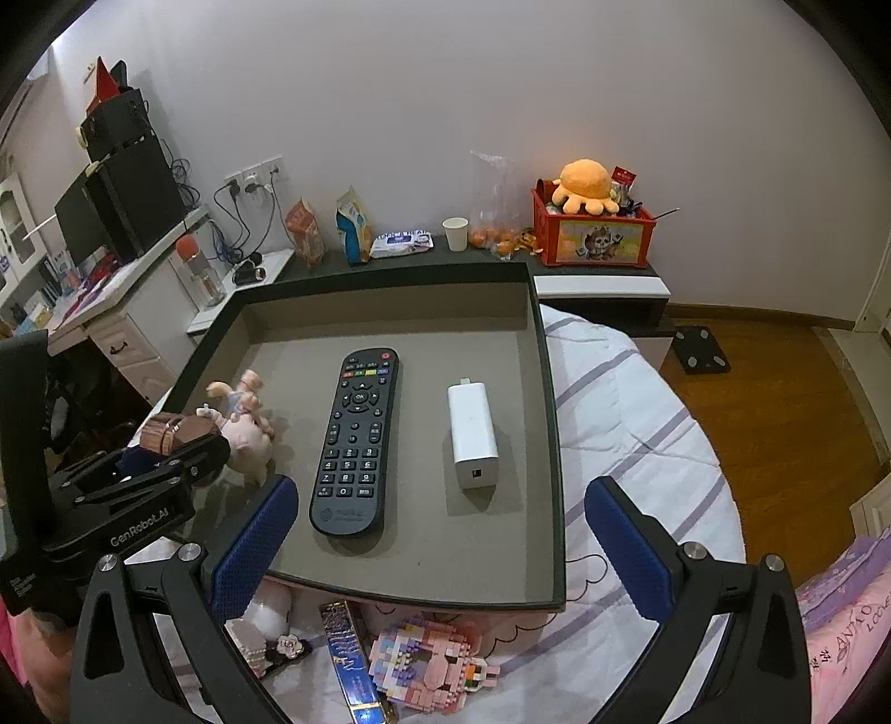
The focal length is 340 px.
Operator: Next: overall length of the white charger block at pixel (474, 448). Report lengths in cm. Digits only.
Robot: 6.4
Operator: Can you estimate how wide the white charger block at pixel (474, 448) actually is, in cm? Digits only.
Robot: 2.2
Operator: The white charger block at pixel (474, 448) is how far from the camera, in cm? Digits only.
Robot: 17.3
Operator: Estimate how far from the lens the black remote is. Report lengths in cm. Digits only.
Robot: 18.6
